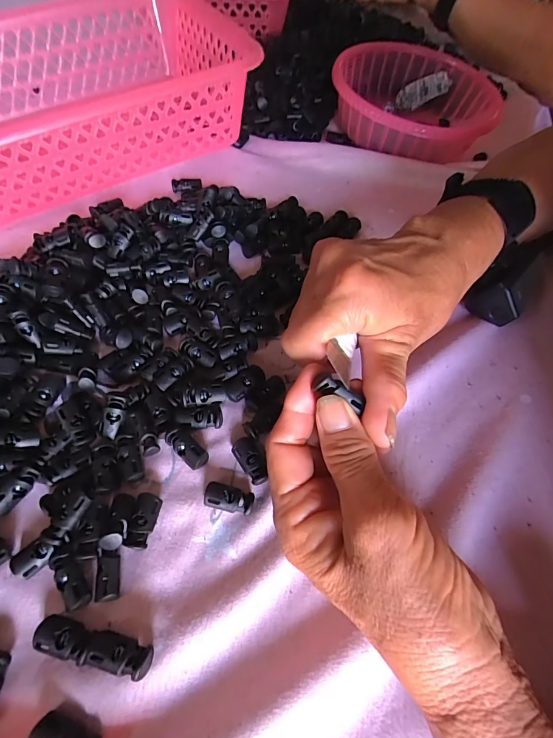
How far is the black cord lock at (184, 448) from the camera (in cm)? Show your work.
Edge pixels: (170, 429), (203, 466)
Physical span ≈ 3.0 cm
Span in pixels = √((203 − 170)² + (466 − 429)²) = 50 px
Focal length ≈ 370 px
Depth = focal length × physical span / span in pixels = 370 × 3.0 / 50 = 22.2 cm
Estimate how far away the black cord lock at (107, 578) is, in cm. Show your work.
Edge pixels: (109, 550), (106, 601)
Physical span ≈ 2.6 cm
Span in pixels = √((109 − 106)² + (601 − 550)²) = 51 px
Depth = focal length × physical span / span in pixels = 370 × 2.6 / 51 = 18.9 cm
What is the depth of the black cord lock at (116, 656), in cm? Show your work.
Edge pixels: (85, 644), (151, 664)
Physical span ≈ 3.1 cm
Span in pixels = √((151 − 85)² + (664 − 644)²) = 69 px
Depth = focal length × physical span / span in pixels = 370 × 3.1 / 69 = 16.6 cm
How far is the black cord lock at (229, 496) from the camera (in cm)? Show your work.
Edge pixels: (204, 492), (253, 504)
Physical span ≈ 2.9 cm
Span in pixels = √((253 − 204)² + (504 − 492)²) = 50 px
Depth = focal length × physical span / span in pixels = 370 × 2.9 / 50 = 21.5 cm
